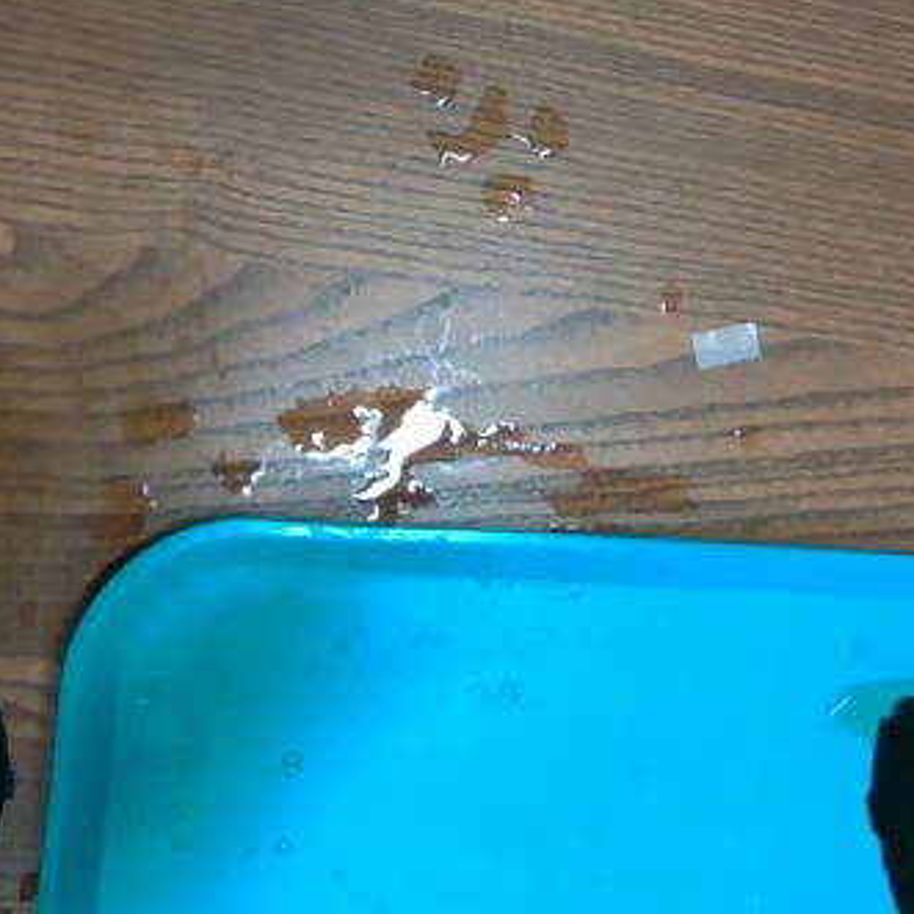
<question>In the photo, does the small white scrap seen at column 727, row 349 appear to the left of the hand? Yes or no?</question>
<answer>No.</answer>
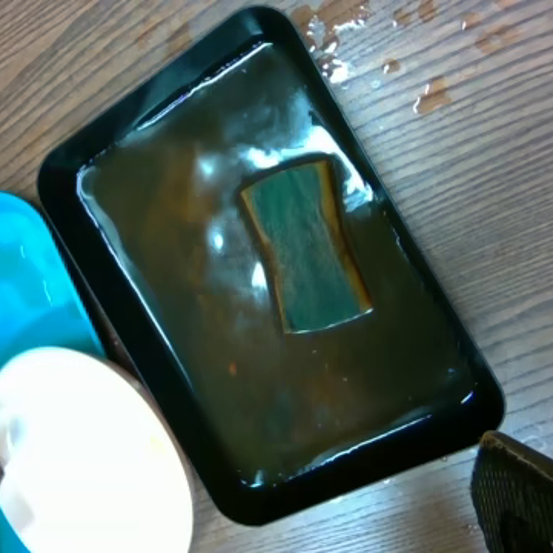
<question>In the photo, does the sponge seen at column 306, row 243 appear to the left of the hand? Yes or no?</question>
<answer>No.</answer>
